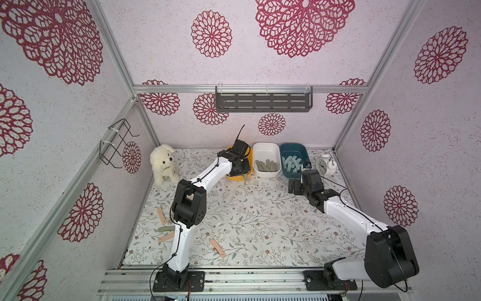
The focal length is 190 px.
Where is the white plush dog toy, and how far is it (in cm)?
(164, 168), 96.6 cm
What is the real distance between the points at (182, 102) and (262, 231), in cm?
79.5
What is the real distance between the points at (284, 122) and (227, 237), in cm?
73.6
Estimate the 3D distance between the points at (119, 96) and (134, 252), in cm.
71.6
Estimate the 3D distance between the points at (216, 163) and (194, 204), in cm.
17.5
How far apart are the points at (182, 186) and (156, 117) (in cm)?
69.7
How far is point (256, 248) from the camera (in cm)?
84.1
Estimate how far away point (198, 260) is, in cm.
81.1
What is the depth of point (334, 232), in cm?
88.2
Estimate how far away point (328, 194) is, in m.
0.64
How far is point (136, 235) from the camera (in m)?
0.88
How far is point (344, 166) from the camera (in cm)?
120.9
